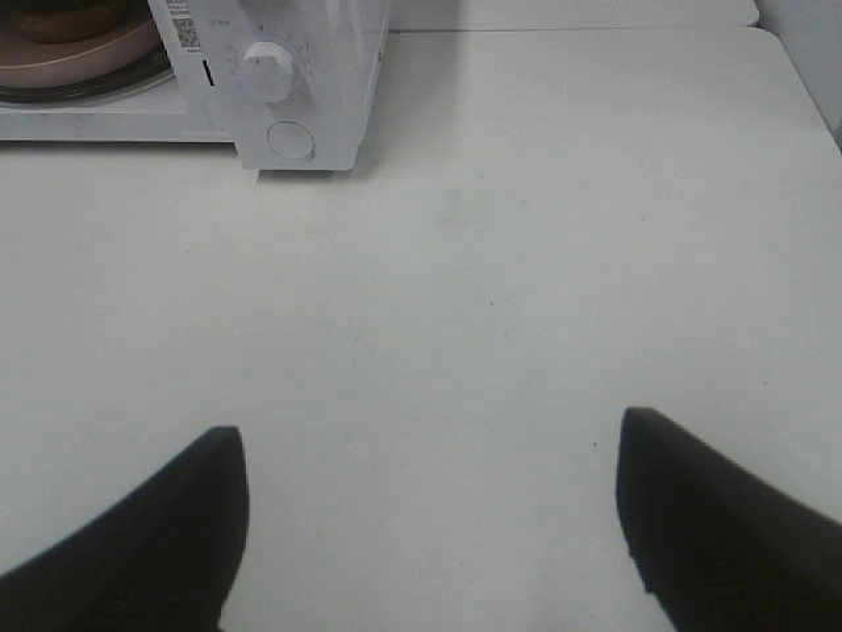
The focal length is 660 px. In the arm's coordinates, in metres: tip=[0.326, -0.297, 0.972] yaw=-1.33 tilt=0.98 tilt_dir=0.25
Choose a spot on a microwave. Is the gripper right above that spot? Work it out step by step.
Microwave: pixel (272, 78)
Spot straight below the gripper: below the picture
Error right in the picture ≈ -0.097 m
Error up in the picture ≈ 0.338 m
Picture right, in the arm's axes = (cos(yaw), sin(yaw)) = (cos(-1.33), sin(-1.33)) = (0.238, -0.971)
Picture up, in the arm's axes = (-sin(yaw), cos(yaw)) = (0.971, 0.238)
Move = error right · picture right + error up · picture up = -0.097 · (0.238, -0.971) + 0.338 · (0.971, 0.238) = (0.305, 0.175) m
New position = tip + move = (0.326, -0.297) + (0.305, 0.175) = (0.631, -0.122) m
Distance to move = √(0.305² + 0.175²) = 0.352 m
Lined up (within 0.02 m)? 0.352 ≥ 0.02, so no
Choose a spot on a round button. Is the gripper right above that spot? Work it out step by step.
Round button: pixel (291, 141)
Spot straight below the gripper: below the picture
Error right in the picture ≈ -0.097 m
Error up in the picture ≈ 0.348 m
Picture right, in the arm's axes = (cos(yaw), sin(yaw)) = (cos(-1.33), sin(-1.33)) = (0.238, -0.971)
Picture up, in the arm's axes = (-sin(yaw), cos(yaw)) = (0.971, 0.238)
Move = error right · picture right + error up · picture up = -0.097 · (0.238, -0.971) + 0.348 · (0.971, 0.238) = (0.315, 0.177) m
New position = tip + move = (0.326, -0.297) + (0.315, 0.177) = (0.641, -0.120) m
Distance to move = √(0.315² + 0.177²) = 0.361 m
Lined up (within 0.02 m)? 0.361 ≥ 0.02, so no
